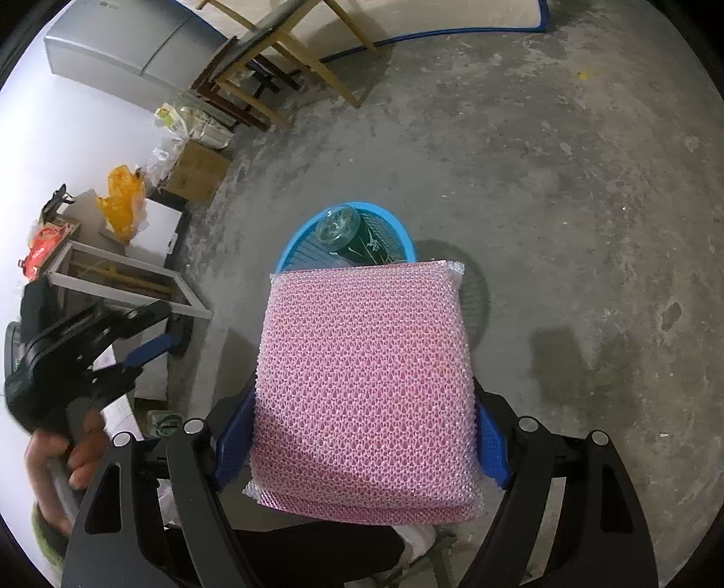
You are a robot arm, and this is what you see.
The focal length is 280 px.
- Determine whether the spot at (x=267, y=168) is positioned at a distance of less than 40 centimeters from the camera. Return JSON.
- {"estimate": false}
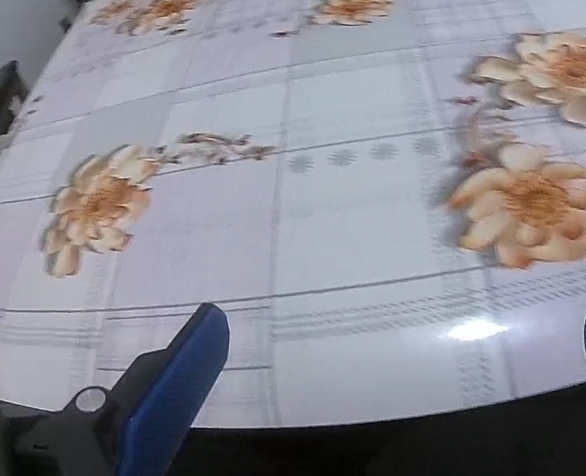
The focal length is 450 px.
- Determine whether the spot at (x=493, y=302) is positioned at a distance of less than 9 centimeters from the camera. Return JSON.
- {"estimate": false}
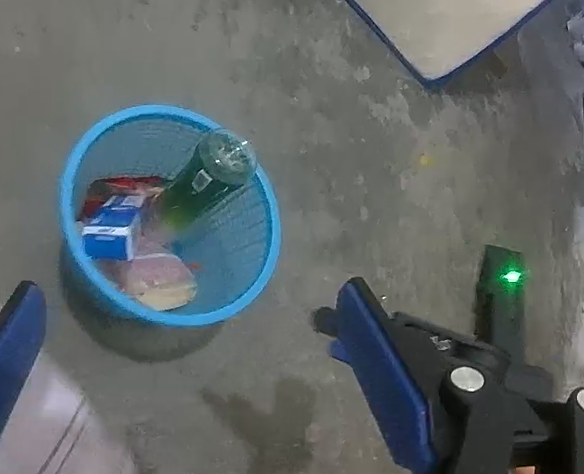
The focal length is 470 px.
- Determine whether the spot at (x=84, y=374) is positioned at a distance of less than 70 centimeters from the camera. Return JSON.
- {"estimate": true}
